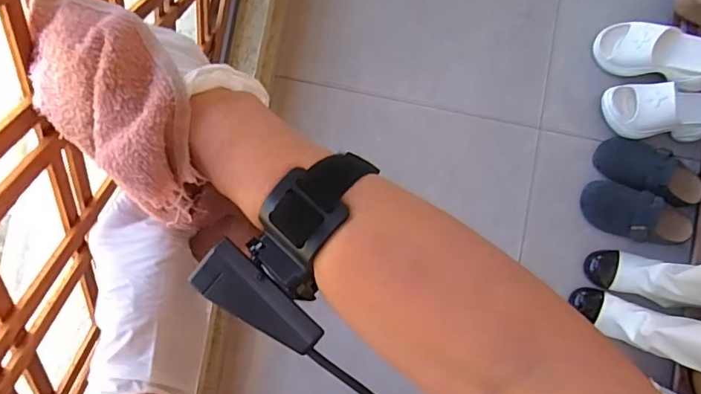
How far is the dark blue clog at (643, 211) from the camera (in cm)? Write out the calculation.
Opposite edges: (579, 197), (692, 232)
True size ≈ 24.8 cm
Size in the image = √((692 − 579)² + (232 − 197)²) = 118 px
Focal length ≈ 480 px
Depth = focal length × true size / size in the image = 480 × 24.8 / 118 = 100.9 cm
